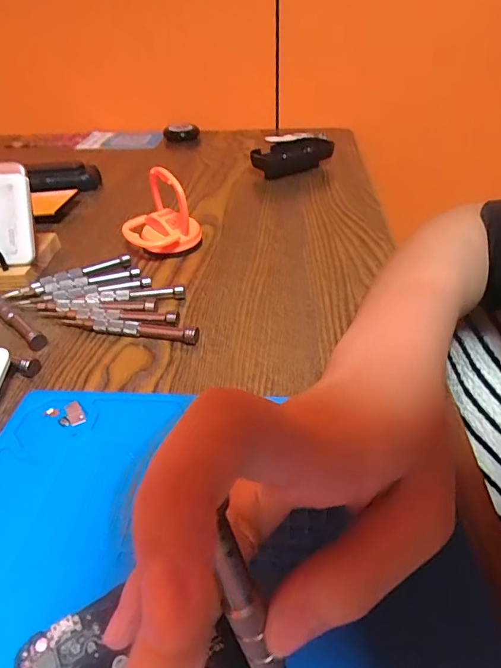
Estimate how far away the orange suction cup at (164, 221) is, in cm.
40.8
